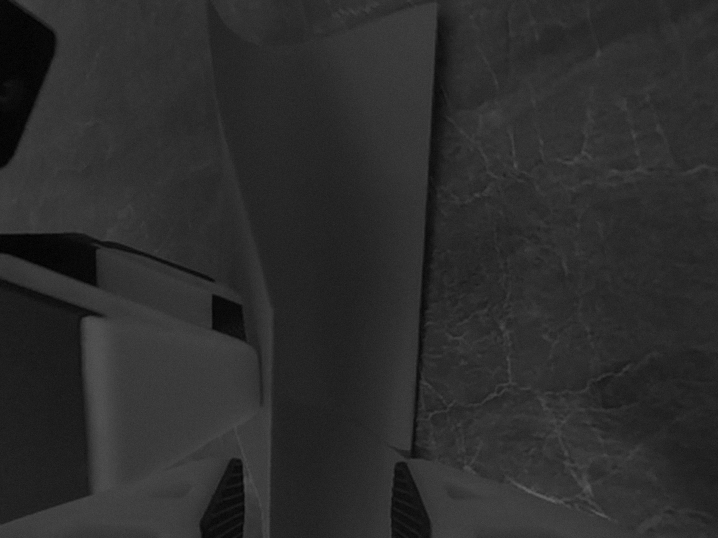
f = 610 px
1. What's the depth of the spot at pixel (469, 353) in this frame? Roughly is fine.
128 mm.
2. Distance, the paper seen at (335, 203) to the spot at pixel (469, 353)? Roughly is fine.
51 mm.
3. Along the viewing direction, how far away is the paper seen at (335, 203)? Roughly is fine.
153 mm.
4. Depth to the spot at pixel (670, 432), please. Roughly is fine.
99 mm.
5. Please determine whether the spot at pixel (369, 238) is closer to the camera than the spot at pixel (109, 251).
Yes.
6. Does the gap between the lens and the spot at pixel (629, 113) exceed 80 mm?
Yes.
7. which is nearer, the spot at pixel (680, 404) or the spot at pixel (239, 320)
The spot at pixel (680, 404).
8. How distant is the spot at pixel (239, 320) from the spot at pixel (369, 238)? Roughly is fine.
54 mm.
